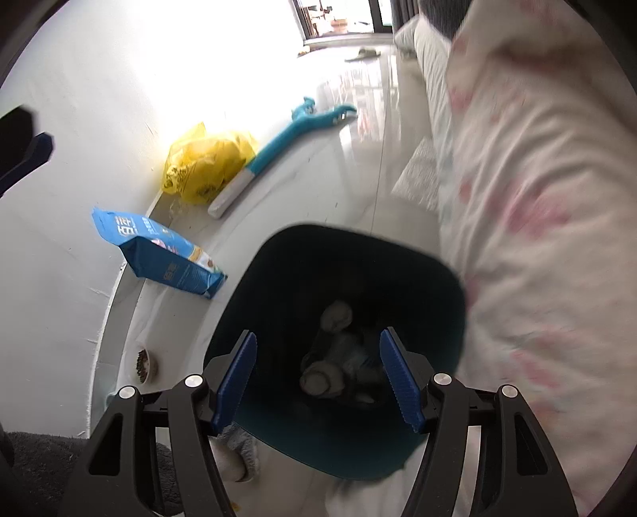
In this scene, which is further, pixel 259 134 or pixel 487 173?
pixel 259 134

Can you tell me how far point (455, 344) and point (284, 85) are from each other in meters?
1.418

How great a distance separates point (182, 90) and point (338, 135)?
2.100 feet

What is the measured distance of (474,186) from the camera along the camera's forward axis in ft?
0.580

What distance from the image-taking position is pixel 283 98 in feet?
3.211

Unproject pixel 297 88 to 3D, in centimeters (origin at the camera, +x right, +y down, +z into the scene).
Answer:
(-10.5, -91.9, 100.1)

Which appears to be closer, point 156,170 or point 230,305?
point 230,305

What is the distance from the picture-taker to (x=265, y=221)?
0.653 meters

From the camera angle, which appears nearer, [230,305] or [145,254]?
[230,305]

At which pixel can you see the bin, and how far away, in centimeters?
(279,278), 28.8 centimeters

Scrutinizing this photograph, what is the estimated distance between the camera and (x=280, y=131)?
764 mm

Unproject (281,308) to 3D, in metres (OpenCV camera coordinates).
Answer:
(-0.050, 0.054, 0.327)

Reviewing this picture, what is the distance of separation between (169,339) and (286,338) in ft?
1.358

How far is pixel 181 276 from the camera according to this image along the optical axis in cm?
49.0

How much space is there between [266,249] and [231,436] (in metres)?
0.450

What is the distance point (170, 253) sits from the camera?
0.436m

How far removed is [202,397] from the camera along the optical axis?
0.069 metres

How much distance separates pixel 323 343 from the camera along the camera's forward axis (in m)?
0.464
